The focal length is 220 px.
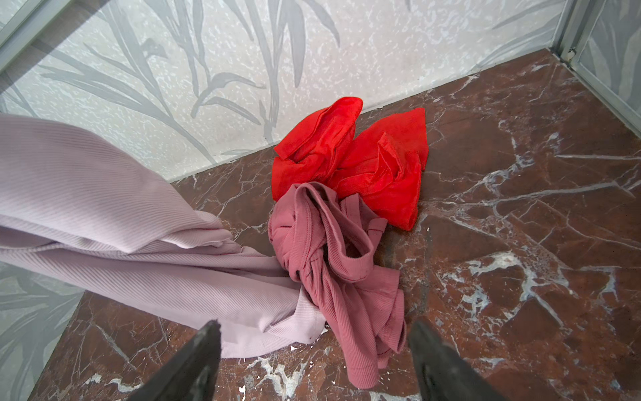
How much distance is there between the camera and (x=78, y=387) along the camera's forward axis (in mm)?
449

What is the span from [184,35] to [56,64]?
30.2 cm

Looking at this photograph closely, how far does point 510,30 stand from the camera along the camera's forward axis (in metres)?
0.40

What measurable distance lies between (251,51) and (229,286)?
41.9 cm

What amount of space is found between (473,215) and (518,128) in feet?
0.50

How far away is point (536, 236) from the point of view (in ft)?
0.86

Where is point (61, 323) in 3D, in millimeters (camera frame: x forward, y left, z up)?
(620, 690, -313)

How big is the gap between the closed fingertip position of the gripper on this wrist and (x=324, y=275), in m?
0.15

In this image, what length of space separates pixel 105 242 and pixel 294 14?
425 millimetres

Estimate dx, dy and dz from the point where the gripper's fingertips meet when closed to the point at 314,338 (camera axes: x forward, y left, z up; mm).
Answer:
(197, -5, -115)

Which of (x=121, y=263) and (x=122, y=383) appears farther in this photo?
(x=122, y=383)

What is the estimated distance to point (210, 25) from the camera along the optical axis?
1.361ft

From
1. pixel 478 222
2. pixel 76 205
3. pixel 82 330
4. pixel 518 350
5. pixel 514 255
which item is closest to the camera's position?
pixel 76 205

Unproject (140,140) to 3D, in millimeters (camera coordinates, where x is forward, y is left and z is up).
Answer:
(635, 483, 163)

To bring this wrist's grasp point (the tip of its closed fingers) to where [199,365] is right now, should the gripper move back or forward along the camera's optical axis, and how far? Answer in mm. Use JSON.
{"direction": "back", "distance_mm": 19}

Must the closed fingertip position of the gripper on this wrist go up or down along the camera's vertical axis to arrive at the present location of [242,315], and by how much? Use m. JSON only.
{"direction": "down", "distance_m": 0.062}

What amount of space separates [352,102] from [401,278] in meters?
0.25

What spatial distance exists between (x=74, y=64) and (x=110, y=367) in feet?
1.92

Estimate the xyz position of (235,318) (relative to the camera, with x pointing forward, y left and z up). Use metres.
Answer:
(0.239, 0.081, -0.115)

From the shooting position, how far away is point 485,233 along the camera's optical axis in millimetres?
285

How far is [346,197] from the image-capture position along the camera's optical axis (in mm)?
335

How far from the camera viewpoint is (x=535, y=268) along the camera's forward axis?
0.815ft

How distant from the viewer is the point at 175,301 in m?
0.21

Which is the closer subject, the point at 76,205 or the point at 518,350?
the point at 76,205

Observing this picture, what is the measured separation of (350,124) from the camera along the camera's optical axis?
1.125 ft

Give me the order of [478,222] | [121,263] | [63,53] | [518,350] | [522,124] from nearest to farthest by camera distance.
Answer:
[121,263]
[518,350]
[478,222]
[522,124]
[63,53]

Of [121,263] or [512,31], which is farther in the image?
[512,31]
